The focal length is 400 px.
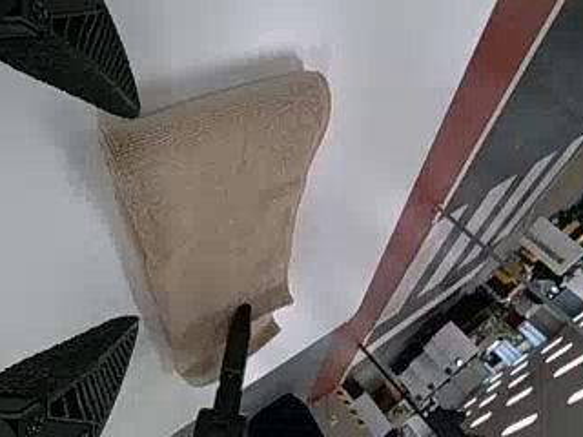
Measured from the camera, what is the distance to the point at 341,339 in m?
4.809

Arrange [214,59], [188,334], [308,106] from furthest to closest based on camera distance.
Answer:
[188,334] > [308,106] > [214,59]

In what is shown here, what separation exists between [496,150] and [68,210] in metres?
3.852

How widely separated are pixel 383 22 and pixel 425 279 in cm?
528.9

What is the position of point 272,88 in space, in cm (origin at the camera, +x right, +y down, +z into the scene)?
(-1.5, -10.5, 31.7)

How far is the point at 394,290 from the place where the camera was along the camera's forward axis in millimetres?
4710

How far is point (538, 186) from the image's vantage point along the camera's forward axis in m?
5.582

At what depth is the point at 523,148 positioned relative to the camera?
397.0 cm

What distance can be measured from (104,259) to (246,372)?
50.2 cm

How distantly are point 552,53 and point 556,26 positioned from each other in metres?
0.307

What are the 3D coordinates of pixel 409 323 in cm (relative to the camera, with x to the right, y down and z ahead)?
(197.6, 176.3, 661.9)

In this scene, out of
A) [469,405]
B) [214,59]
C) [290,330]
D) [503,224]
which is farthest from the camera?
[469,405]

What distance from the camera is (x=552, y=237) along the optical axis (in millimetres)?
6597

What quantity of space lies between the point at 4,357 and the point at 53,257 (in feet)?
0.399

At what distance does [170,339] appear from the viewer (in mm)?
477

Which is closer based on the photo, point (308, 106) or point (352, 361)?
point (308, 106)

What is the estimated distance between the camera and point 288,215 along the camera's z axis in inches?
17.92

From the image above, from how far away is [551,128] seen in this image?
13.322 ft

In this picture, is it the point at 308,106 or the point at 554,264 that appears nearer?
the point at 308,106

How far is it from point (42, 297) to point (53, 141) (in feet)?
0.495

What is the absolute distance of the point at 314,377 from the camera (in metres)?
5.363

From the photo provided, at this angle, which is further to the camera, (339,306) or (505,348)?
(505,348)

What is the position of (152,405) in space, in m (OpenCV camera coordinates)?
(-0.215, 0.288, 0.608)
